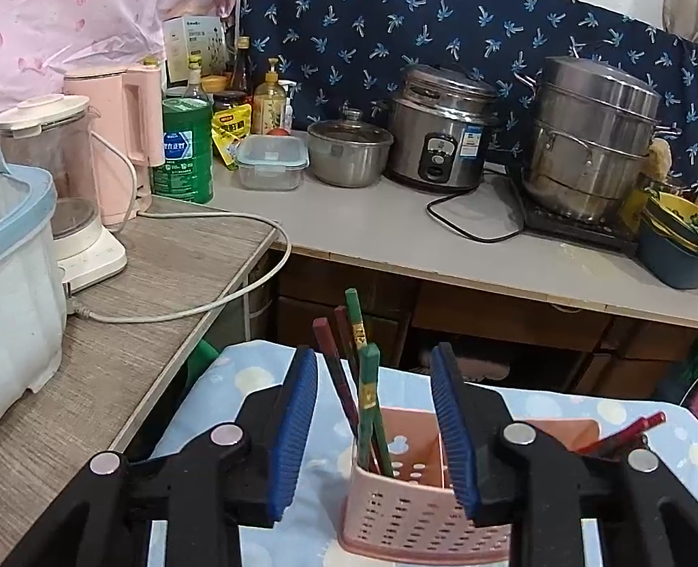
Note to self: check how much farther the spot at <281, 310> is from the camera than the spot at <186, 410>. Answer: 46.5cm.
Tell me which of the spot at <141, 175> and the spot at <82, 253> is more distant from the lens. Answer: The spot at <141, 175>.
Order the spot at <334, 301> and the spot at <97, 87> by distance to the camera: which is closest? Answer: The spot at <97, 87>.
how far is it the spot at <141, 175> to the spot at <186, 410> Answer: 39.1cm.
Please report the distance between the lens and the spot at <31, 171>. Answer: 30.4cm.
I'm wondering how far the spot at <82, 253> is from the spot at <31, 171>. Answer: 18.7cm.
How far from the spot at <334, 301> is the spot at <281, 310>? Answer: 12.2cm.
